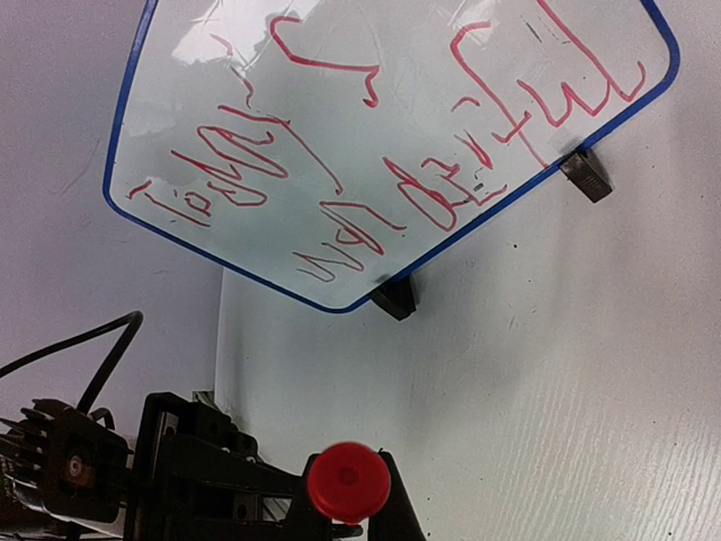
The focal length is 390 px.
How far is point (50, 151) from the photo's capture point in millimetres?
485

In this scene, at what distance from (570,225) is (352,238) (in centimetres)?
13.1

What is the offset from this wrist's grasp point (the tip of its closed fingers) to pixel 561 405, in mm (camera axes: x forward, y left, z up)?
(88, -112, -20)

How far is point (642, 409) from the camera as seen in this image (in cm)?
14.4

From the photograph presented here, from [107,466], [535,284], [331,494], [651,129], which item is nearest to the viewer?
[331,494]

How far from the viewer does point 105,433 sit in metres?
0.11

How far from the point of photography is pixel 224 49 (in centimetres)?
14.7

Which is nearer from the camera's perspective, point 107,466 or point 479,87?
point 107,466

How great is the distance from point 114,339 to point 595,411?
677 mm

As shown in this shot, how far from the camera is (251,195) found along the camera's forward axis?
0.725ft

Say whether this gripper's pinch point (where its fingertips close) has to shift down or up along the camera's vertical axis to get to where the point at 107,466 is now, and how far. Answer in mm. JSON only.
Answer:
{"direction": "down", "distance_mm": 18}

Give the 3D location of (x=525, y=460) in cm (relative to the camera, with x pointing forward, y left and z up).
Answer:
(19.4, -10.2, -11.0)

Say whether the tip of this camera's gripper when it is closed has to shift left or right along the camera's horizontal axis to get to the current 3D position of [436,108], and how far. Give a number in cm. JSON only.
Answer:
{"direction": "right", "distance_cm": 3.6}

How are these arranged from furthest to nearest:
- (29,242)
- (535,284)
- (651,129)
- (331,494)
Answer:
(29,242)
(535,284)
(651,129)
(331,494)

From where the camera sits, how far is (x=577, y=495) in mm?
163

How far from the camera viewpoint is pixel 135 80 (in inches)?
6.29

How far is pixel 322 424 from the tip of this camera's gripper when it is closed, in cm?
29.2

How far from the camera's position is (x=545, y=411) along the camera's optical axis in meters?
0.19

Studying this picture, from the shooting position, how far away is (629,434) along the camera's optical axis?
0.15m

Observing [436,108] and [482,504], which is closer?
[436,108]

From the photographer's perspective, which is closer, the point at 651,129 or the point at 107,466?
the point at 107,466

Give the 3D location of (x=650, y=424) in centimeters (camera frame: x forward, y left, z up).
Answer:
(13.9, -14.5, -7.3)

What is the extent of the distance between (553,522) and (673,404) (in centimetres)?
9.7

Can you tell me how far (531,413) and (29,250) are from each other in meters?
0.70

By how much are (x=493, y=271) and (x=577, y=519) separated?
0.16 metres

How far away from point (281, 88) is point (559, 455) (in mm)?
238

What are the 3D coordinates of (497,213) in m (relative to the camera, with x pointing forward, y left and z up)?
(0.227, -0.090, 0.037)
